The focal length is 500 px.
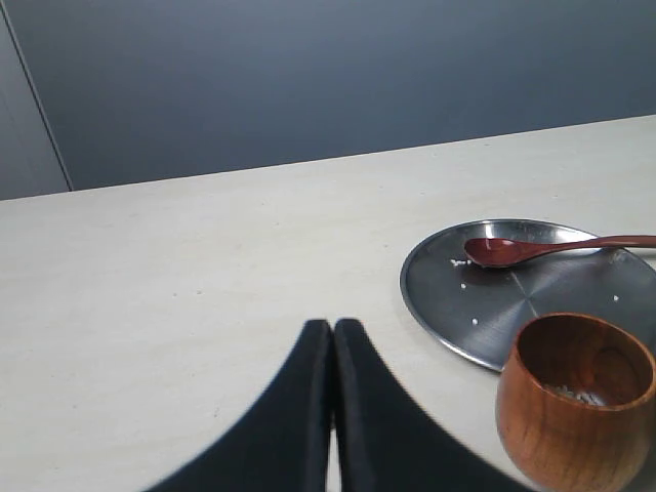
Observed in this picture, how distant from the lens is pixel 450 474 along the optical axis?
0.060 metres

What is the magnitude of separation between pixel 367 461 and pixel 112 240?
530 mm

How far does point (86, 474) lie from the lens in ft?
0.993

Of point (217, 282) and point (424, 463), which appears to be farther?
point (217, 282)

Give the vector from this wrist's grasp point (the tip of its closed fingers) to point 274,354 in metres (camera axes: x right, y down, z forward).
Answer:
(-0.040, 0.066, 0.256)

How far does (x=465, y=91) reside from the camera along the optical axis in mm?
904

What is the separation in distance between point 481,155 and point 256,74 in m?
0.403

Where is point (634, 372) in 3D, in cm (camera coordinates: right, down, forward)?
(15.8, 7.6, 26.0)

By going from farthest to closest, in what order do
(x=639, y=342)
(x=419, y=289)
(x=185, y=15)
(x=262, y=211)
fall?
(x=185, y=15), (x=262, y=211), (x=419, y=289), (x=639, y=342)

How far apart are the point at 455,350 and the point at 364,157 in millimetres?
382

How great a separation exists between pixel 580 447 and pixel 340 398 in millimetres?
198

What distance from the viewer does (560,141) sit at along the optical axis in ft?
2.242

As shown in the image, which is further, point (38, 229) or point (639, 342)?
point (38, 229)

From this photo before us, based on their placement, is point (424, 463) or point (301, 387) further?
point (301, 387)

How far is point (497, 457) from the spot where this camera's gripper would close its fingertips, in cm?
22.3

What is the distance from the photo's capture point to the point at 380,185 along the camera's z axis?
1.997ft

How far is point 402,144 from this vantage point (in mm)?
943

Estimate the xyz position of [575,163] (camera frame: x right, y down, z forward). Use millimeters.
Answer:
(304, -73, 621)

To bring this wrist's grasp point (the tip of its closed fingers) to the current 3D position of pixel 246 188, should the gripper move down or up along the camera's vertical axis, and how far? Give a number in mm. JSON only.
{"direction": "up", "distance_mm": 76}

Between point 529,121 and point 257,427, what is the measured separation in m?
0.983

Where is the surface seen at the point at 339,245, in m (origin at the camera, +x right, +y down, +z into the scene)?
(0.013, 0.022, 0.499)

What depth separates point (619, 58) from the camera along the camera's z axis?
903mm

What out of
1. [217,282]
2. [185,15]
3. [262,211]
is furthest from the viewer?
[185,15]

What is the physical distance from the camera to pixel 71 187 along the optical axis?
91.9 cm

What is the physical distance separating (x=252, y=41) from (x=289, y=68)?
2.85 inches

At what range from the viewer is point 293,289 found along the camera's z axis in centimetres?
44.2

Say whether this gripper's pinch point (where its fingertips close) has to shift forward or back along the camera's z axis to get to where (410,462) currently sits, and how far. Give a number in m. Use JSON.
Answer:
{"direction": "back", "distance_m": 0.057}
